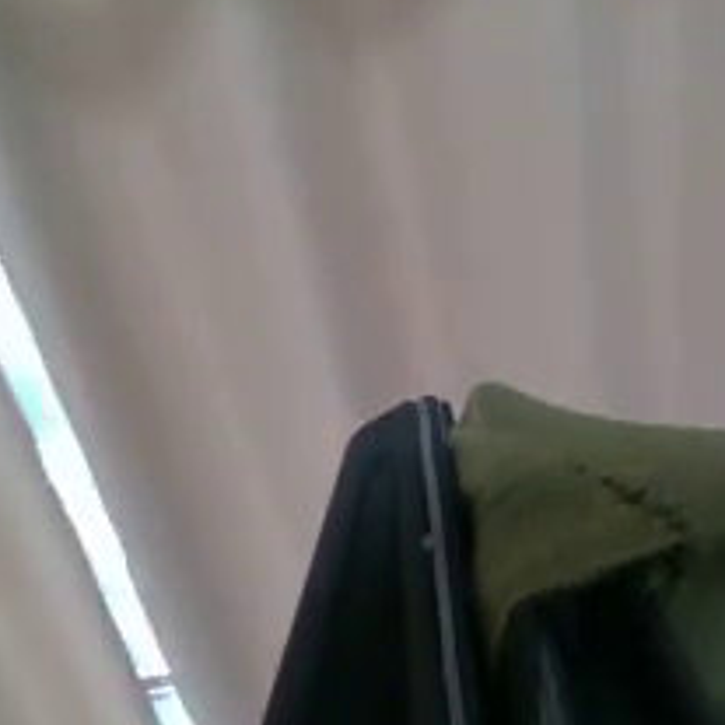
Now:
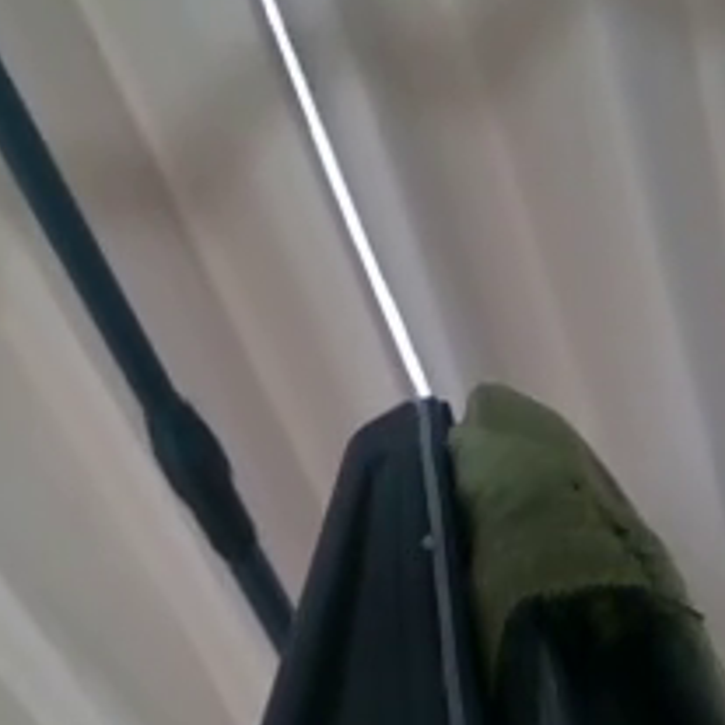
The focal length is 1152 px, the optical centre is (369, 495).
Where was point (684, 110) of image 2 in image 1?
[348, 125]
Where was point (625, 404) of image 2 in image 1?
[295, 461]
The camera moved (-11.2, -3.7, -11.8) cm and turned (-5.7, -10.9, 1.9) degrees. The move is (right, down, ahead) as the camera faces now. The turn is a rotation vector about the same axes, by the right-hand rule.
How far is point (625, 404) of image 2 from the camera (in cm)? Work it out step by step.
Same point in image 1: (295, 461)
Lens distortion: small
Corrected for the turn = (295, 461) rotated by (5.7, 10.9, -1.9) degrees = (512, 344)
Disparity in x = 512 - 625 = -113 px
Pixels from centre = 512 - 369 = 143 px
Depth = (focal length × move right - pixels from centre × move ahead) / disparity = (1152 × (-11.2) - 143 × (-11.8)) / (-113) = (-12902.4 - (-1687.4)) / (-113) = -11215 / (-113) = 99.2 cm
